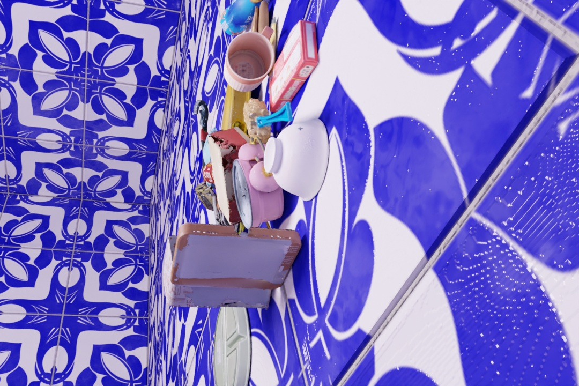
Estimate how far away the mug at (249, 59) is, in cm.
88.6
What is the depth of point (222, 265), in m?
0.721
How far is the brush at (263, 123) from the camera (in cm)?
77.6
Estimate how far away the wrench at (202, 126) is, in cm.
135.2
